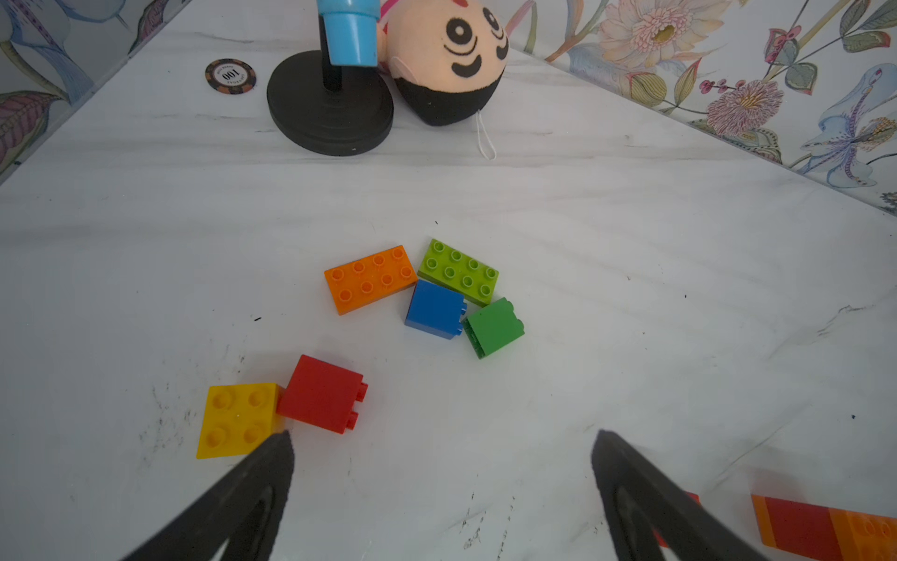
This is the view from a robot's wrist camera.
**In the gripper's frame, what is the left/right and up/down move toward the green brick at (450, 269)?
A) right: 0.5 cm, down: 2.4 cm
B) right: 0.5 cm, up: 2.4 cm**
A) right: 0.5 cm, down: 2.4 cm

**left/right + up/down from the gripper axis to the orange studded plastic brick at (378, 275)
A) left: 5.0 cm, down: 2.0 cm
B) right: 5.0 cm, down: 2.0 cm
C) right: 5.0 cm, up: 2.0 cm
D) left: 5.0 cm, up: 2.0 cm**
A) left: 5.0 cm, down: 2.0 cm

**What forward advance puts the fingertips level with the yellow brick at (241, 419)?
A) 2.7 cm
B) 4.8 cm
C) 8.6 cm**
B) 4.8 cm

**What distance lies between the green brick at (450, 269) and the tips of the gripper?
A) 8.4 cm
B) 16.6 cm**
B) 16.6 cm

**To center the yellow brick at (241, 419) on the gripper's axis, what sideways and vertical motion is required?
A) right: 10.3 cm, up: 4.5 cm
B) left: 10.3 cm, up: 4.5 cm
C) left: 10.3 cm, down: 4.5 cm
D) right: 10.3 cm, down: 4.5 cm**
C) left: 10.3 cm, down: 4.5 cm

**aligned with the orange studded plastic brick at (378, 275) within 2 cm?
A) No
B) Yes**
A) No

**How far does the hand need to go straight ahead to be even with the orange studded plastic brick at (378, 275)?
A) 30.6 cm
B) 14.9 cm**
B) 14.9 cm

